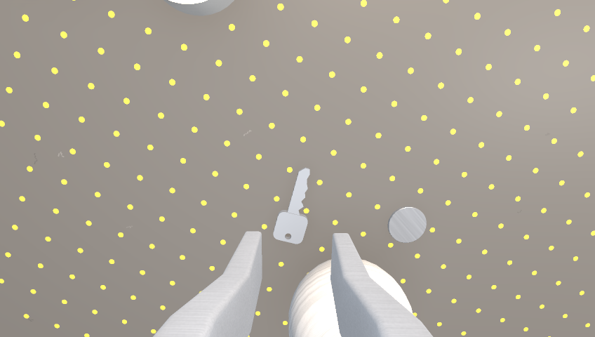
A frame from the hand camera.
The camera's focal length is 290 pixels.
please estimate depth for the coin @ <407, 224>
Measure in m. Its depth is about 0.182 m.
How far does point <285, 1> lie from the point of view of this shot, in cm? It's roughly 15.3 cm from the lens.
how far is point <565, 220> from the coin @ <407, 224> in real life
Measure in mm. It comes to 103 mm.
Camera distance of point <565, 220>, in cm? Depth: 18.7 cm.
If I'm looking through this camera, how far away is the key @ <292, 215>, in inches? Close to 7.0 in.
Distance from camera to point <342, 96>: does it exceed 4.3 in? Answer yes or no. Yes
